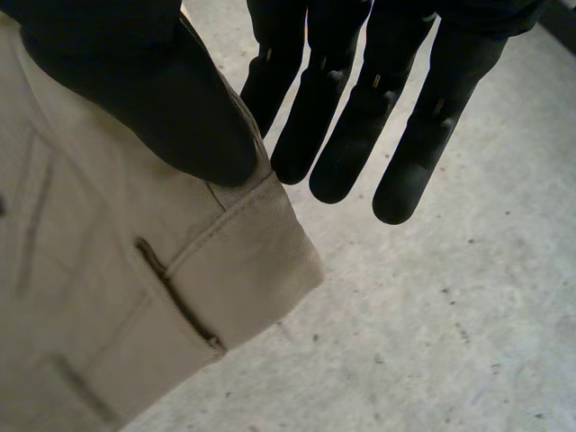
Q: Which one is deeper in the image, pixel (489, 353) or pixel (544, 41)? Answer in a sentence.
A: It's pixel (544, 41).
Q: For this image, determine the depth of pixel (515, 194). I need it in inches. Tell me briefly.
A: About 30.6in from the camera.
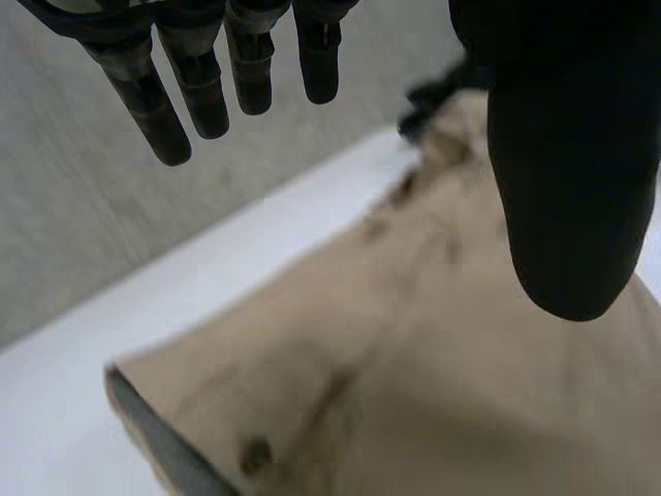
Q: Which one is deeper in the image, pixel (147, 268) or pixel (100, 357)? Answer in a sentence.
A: It's pixel (147, 268).
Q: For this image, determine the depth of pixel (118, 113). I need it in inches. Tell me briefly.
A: About 25.2in from the camera.
